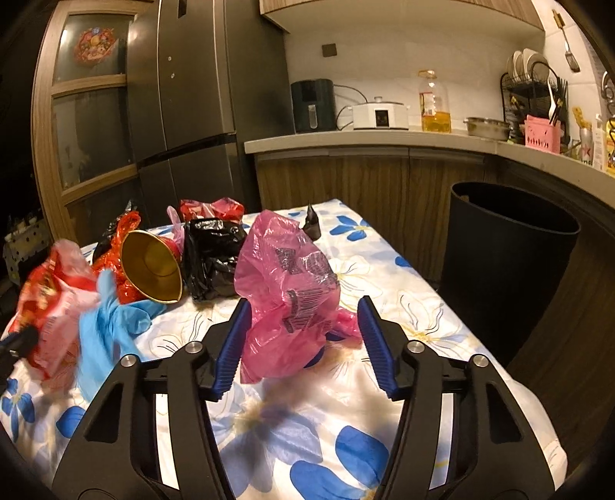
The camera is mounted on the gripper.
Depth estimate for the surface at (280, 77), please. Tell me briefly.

That's 109 centimetres.

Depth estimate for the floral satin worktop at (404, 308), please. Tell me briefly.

That's 20 centimetres.

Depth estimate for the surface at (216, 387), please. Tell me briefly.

That's 6 centimetres.

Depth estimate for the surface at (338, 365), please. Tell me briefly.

That's 15 centimetres.

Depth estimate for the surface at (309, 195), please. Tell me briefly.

That's 92 centimetres.

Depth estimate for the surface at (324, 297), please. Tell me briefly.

That's 13 centimetres.

